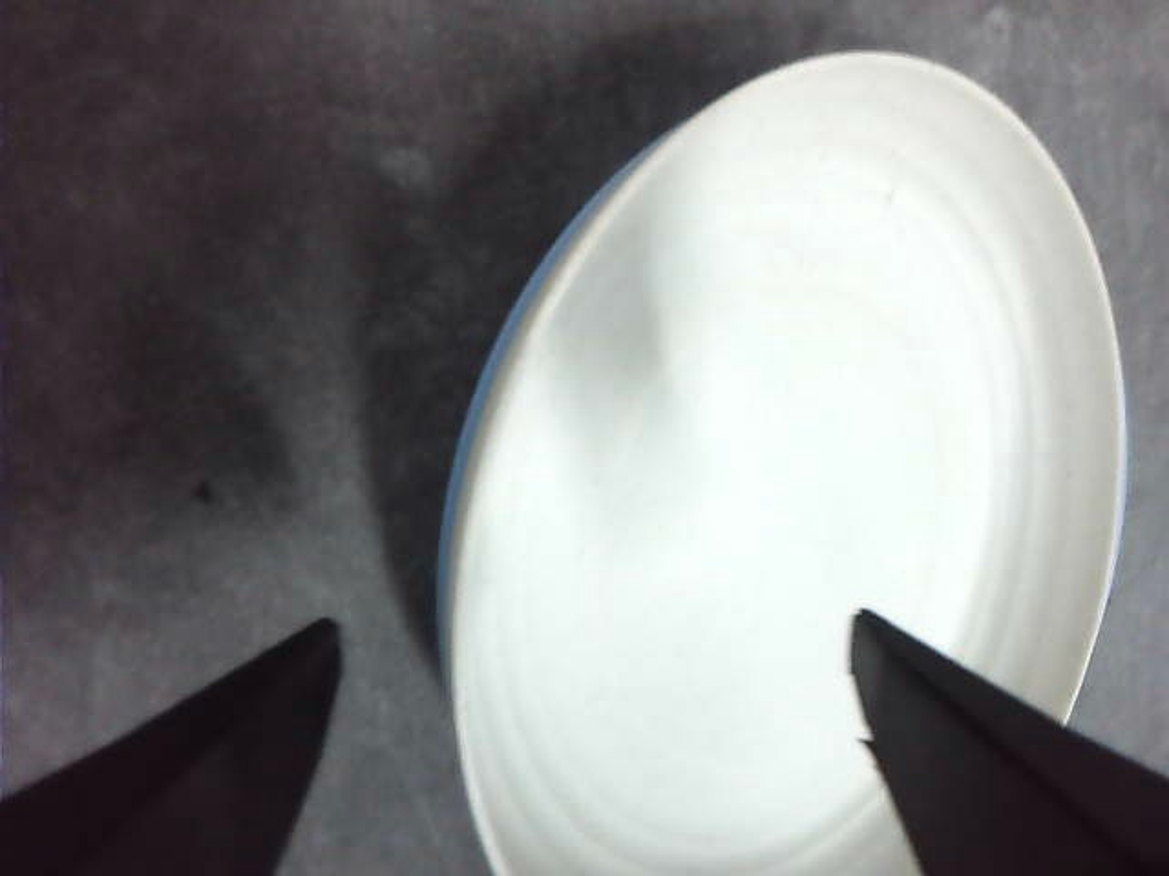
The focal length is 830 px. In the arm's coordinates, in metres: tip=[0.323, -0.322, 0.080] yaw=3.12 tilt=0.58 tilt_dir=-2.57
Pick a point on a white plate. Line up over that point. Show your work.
White plate: at (786, 475)
Going straight down, the gripper lands at: (498, 583)
Offset right in the picture ≈ 0.075 m
Offset up in the picture ≈ 0.017 m
Picture right, in the arm's axes = (cos(yaw), sin(yaw)) = (cos(3.12), sin(3.12)) = (-1.000, 0.022)
Picture up, in the arm's axes = (-sin(yaw), cos(yaw)) = (-0.022, -1.000)
Move = offset right × picture right + offset up × picture up = 0.075 × (-1.000, 0.022) + 0.017 × (-0.022, -1.000) = (-0.075, -0.015) m
Goal = tip + move = (0.323, -0.322) + (-0.075, -0.015) = (0.248, -0.337) m
Length of the move = √((-0.075)² + (-0.015)²) = 0.076 m
Lined up before moving (within 0.02 m)? 0.076 ≥ 0.02, so no
